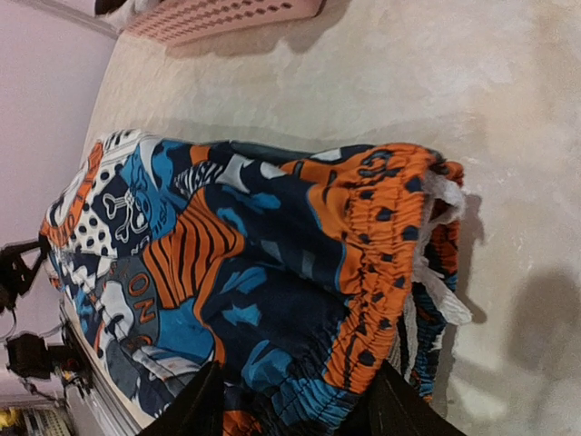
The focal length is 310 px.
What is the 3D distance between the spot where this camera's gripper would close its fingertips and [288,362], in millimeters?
7

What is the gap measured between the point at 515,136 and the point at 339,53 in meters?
0.129

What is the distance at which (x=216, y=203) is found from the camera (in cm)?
15.8

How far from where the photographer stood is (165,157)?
0.218 metres

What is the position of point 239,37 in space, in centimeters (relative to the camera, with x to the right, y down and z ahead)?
(-5.2, -17.7, 26.9)

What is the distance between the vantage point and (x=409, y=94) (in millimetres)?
159

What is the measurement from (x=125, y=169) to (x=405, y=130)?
247mm

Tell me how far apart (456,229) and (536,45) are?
0.389 feet

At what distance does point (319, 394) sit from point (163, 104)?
0.369 meters

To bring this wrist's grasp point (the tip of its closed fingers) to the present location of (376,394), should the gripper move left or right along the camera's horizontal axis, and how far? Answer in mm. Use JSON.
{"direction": "right", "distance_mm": 25}

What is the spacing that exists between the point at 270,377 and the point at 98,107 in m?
0.721

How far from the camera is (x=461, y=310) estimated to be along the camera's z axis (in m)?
0.097

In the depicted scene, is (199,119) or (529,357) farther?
(199,119)

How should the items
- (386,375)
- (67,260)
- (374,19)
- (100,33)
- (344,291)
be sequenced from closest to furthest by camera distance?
(386,375) → (344,291) → (374,19) → (67,260) → (100,33)

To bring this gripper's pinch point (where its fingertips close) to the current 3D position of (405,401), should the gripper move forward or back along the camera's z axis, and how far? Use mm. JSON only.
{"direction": "back", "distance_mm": 28}

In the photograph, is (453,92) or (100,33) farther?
(100,33)

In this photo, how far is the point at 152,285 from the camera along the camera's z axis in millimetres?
215

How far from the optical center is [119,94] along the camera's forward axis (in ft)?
1.600

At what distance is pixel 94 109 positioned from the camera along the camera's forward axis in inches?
23.90

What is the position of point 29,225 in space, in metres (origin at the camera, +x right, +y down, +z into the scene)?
(-0.622, 0.021, 0.551)

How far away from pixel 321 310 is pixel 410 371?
50 mm

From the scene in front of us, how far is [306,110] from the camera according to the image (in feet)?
0.672

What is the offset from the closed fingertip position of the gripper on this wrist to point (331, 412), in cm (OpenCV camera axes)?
(1.1, 0.7, -1.2)

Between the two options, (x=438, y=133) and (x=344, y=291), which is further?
(x=438, y=133)

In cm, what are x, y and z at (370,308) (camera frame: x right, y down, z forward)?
(2.4, 2.8, 8.9)

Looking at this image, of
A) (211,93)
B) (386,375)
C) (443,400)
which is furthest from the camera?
(211,93)

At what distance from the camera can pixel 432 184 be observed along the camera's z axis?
0.094m
